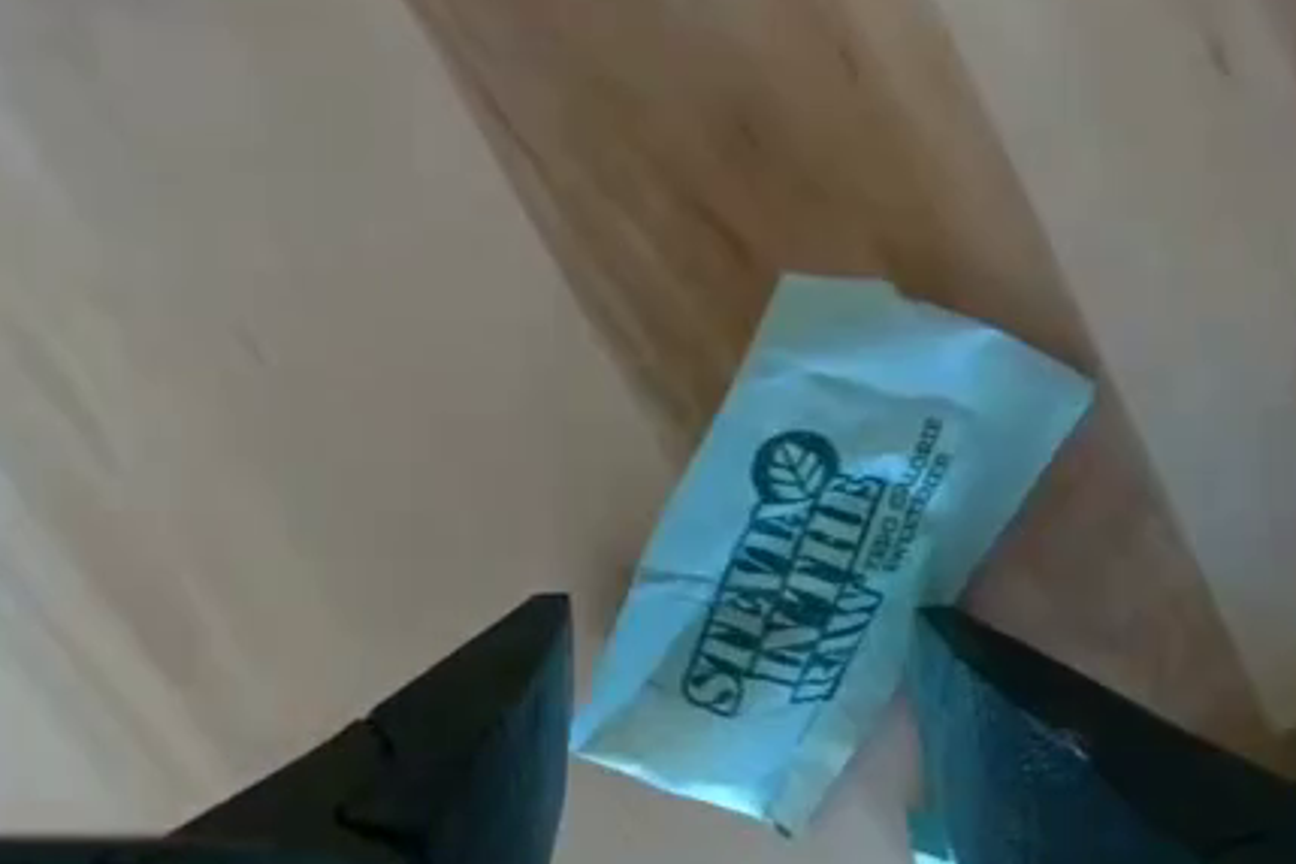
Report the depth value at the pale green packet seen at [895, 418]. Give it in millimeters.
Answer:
Its depth is about 102 mm.
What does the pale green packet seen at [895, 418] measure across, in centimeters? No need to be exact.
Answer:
Close to 3 cm.
